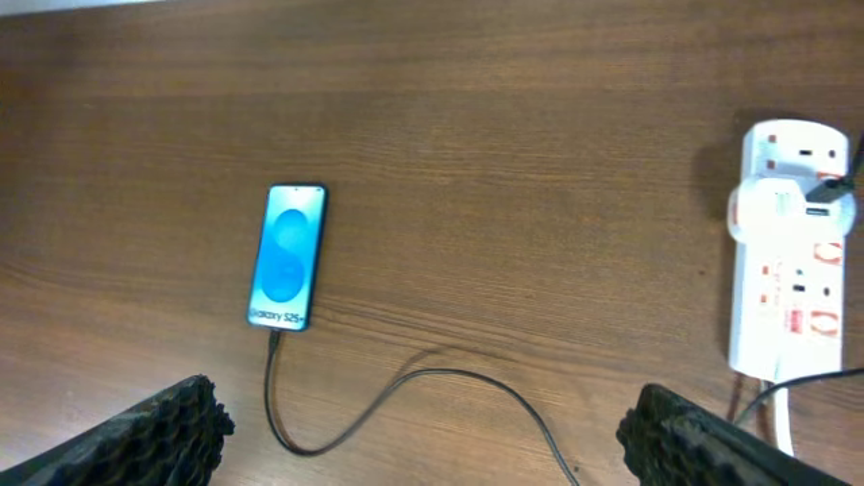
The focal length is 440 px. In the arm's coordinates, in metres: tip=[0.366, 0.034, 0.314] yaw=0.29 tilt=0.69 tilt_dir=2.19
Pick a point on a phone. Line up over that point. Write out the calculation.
Phone: at (286, 265)
Where the gripper would land: (521, 354)
Gap right in the picture: about -0.245 m
Gap up in the picture: about 0.090 m
Picture right, in the arm's axes = (cos(yaw), sin(yaw)) = (cos(0.29), sin(0.29)) = (0.958, 0.286)
Picture up, in the arm's axes = (-sin(yaw), cos(yaw)) = (-0.286, 0.958)
Move = gap right * picture right + gap up * picture up = -0.245 * (0.958, 0.286) + 0.090 * (-0.286, 0.958) = (-0.260, 0.016) m
New position = tip + move = (0.366, 0.034) + (-0.260, 0.016) = (0.106, 0.050) m
Distance to move = sqrt((-0.260)^2 + 0.016^2) = 0.260 m
Already lined up (within 0.02 m)? 0.260 >= 0.02, so no
